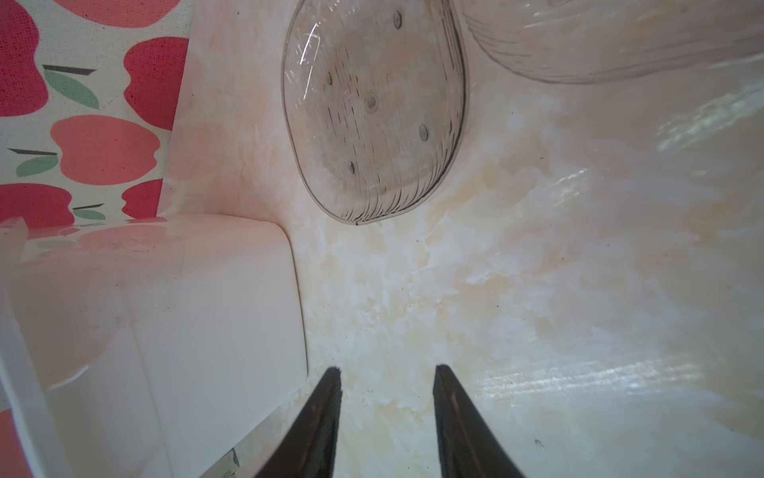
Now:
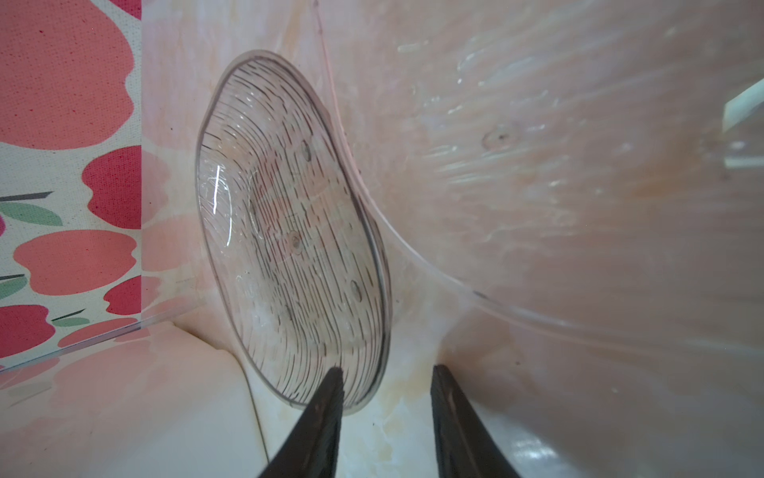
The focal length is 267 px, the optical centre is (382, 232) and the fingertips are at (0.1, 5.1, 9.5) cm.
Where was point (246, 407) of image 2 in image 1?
[287, 265]
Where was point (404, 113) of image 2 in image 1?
out of view
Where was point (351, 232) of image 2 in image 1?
[428, 84]
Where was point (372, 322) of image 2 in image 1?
[433, 157]
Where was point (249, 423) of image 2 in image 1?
[290, 277]
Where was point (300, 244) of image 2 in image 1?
[375, 104]
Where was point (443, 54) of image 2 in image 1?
out of view
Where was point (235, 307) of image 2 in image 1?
[304, 165]
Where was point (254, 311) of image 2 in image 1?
[318, 171]
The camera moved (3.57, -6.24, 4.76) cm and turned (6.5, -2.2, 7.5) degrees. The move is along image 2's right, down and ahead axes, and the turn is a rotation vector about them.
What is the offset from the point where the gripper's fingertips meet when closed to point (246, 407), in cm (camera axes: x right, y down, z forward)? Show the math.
Match in image 1: (287, 265)
Lens distortion: small, but non-square pixels can throw off triangulation
Estimated depth ≈ 21.6 cm
Right of the camera ≈ -11.1 cm
Down from the camera ≈ 13.2 cm
Offset = (right, down, depth) - fingertips = (-11.1, 13.2, 21.6) - (0.1, 5.1, 9.5) = (-11.2, 8.1, 12.1) cm
Between the fingers? no
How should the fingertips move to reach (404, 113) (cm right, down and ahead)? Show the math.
Match in image 1: out of view, so can't triangulate
Estimated depth ≈ 8.7 cm
Right of the camera ≈ 0.7 cm
Down from the camera ≈ -3.6 cm
Offset = (right, down, depth) - fingertips = (0.7, -3.6, 8.7) - (0.1, 5.1, 9.5) = (0.6, -8.7, -0.8) cm
Between the fingers? no
